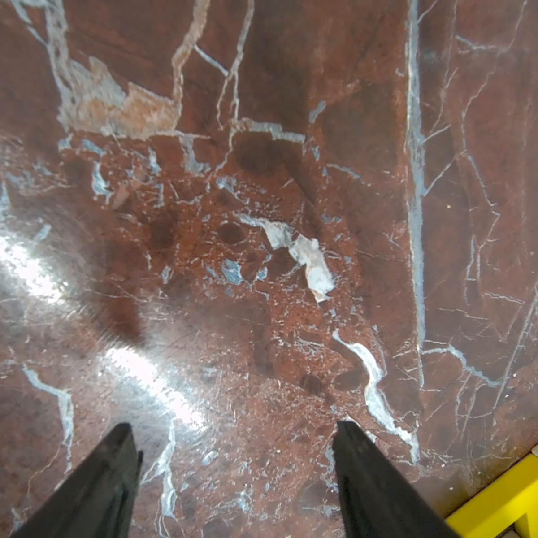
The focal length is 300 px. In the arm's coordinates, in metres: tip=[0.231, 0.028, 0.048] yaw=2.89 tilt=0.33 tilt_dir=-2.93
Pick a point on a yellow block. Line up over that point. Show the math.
Yellow block: pixel (519, 499)
Going straight down, the gripper lands at: (208, 362)
Gap right in the picture ≈ 0.227 m
Gap up in the picture ≈ -0.148 m
Picture right, in the arm's axes = (cos(yaw), sin(yaw)) = (cos(2.89), sin(2.89)) = (-0.969, 0.249)
Picture up, in the arm's axes = (-sin(yaw), cos(yaw)) = (-0.249, -0.969)
Move = gap right × picture right + gap up × picture up = 0.227 × (-0.969, 0.249) + (-0.148) × (-0.249, -0.969) = (-0.183, 0.200) m
New position = tip + move = (0.231, 0.028) + (-0.183, 0.200) = (0.048, 0.228) m
Distance to move = √((-0.183)² + 0.200²) = 0.271 m
Lined up before moving (within 0.02 m)? 0.271 ≥ 0.02, so no
